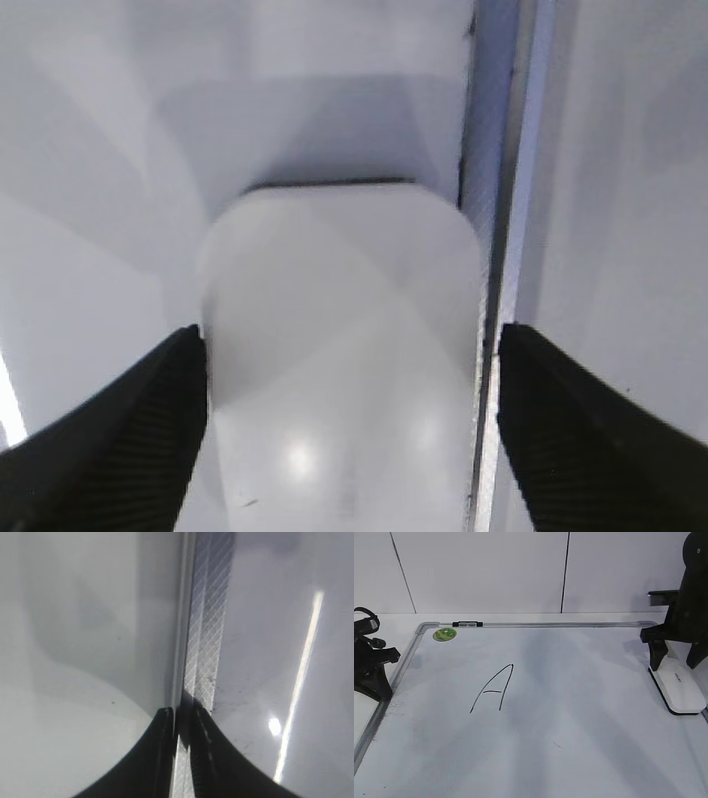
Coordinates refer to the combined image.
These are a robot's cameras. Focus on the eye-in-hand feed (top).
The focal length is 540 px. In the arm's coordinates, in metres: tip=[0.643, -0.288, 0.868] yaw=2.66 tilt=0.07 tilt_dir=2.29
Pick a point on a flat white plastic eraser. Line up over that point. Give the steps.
Flat white plastic eraser: pixel (343, 356)
Spot straight below the gripper: (349, 345)
Error right in the image: about -0.001 m
Error up in the image: about -0.003 m
Image right, in the arm's axes = (cos(yaw), sin(yaw)) = (cos(2.66), sin(2.66)) = (-0.886, 0.463)
Image up, in the arm's axes = (-sin(yaw), cos(yaw)) = (-0.463, -0.886)
Move = error right * image right + error up * image up = -0.001 * (-0.886, 0.463) + (-0.003) * (-0.463, -0.886) = (0.002, 0.002) m
New position = tip + move = (0.643, -0.288) + (0.002, 0.002) = (0.645, -0.286) m
Distance to move = sqrt(0.002^2 + 0.002^2) = 0.003 m
Lined up before moving (within 0.02 m)? 0.003 < 0.02, so yes
